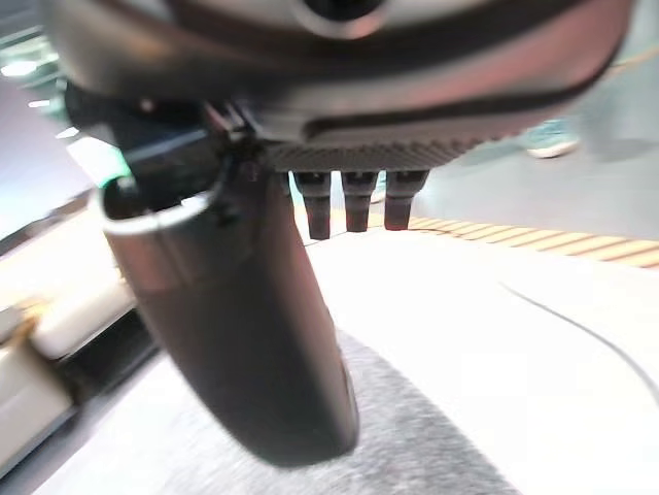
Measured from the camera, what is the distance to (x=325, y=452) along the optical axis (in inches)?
3.12

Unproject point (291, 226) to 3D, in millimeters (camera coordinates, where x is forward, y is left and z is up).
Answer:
(65, 8, 7)

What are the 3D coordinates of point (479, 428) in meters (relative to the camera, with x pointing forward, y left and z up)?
(0.338, -0.166, -0.187)

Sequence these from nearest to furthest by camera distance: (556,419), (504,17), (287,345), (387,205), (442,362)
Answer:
(504,17)
(287,345)
(387,205)
(556,419)
(442,362)

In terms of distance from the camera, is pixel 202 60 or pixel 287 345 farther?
pixel 287 345

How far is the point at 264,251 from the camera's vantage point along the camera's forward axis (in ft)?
0.184

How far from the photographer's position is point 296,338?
0.064m

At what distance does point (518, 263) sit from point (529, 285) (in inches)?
2.13

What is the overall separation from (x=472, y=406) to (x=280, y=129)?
0.404 meters

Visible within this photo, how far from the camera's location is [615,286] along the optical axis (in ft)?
1.245

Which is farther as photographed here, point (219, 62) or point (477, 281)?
point (477, 281)

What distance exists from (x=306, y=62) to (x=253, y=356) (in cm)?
5.0

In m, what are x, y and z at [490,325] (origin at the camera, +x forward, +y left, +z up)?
(0.432, -0.228, -0.094)

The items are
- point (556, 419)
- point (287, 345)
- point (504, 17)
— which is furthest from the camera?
point (556, 419)

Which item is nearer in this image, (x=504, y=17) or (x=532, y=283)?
(x=504, y=17)

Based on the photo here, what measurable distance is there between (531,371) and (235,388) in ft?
1.314

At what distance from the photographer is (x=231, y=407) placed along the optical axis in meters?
0.063

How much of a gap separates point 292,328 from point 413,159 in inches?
1.80

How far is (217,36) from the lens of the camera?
4.1 centimetres

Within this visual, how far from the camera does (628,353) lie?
315 millimetres

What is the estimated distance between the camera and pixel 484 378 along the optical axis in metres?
0.376

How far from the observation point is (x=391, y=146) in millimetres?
62
